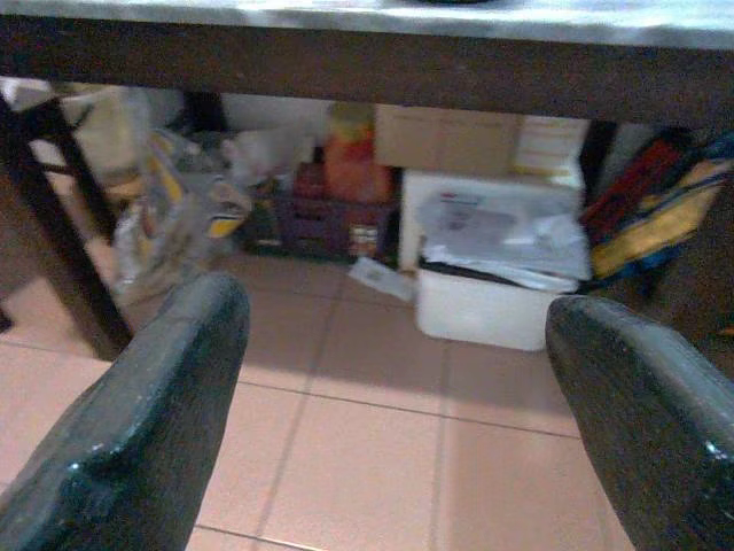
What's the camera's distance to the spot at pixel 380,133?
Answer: 40 inches
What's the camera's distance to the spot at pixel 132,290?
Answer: 44 inches
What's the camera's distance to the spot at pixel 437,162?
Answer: 41 inches
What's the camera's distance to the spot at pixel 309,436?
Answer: 35 inches
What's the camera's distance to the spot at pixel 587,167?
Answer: 43 inches
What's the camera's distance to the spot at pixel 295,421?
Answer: 36 inches
